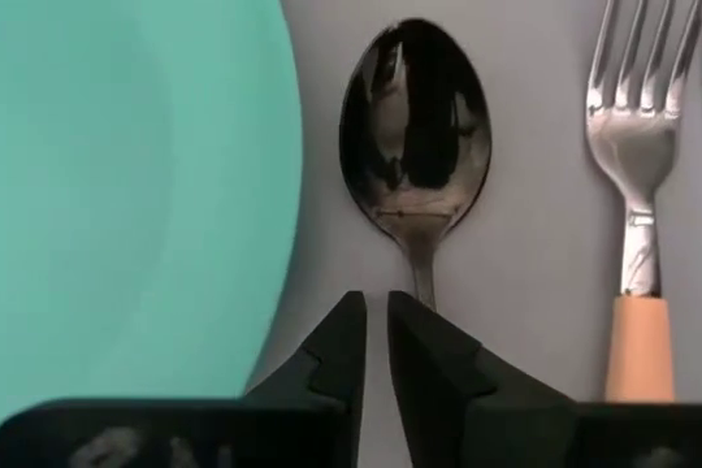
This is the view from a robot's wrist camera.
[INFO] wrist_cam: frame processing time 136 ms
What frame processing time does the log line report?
The log reports a frame processing time of 136 ms.

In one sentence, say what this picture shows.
A black gripper is positioned over a grey surface, close to a spoon that lies between a teal plate-like object and a fork.

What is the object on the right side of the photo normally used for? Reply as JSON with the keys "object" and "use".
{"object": "fork", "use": "picking up and eating food"}

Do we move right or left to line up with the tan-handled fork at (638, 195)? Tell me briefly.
right

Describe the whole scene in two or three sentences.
A shiny metal spoon lies in the middle of a plain grey surface, with a large round-edged teal object, like a plate, on the left. On the right is a metal fork with a light orange handle. Two black gripper fingers reach in from the bottom, near the spoon's handle.

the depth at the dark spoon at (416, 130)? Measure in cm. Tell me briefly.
I'd say 10.5 centimeters.

